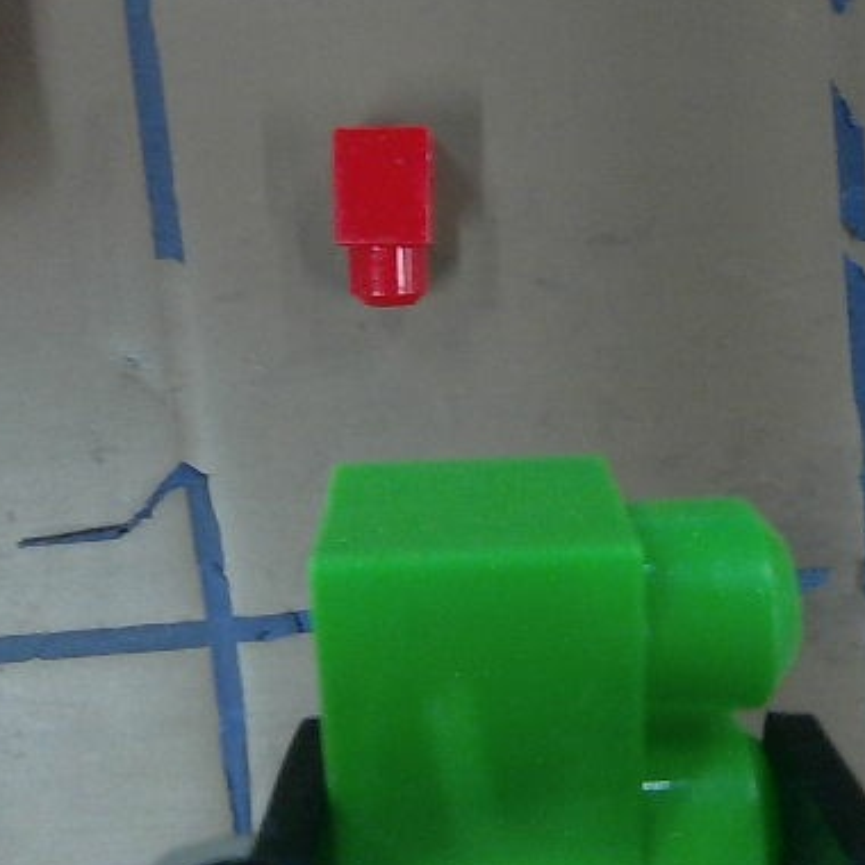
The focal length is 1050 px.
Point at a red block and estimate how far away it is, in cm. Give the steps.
Location: (379, 165)
Edge pixels: (384, 128), (384, 306)
Size in pixels = 306 - 128 = 178 px
Real size ≈ 5.7 cm
Depth = focal length × real size / size in pixels = 1050 × 5.7 / 178 = 33.6 cm
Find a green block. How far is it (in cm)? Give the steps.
Location: (542, 647)
Edge pixels: (324, 695), (768, 695)
Size in pixels = 768 - 324 = 444 px
Real size ≈ 5.4 cm
Depth = focal length × real size / size in pixels = 1050 × 5.4 / 444 = 12.8 cm
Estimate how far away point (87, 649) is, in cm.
38.7
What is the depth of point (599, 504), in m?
0.126
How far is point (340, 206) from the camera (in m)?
0.335
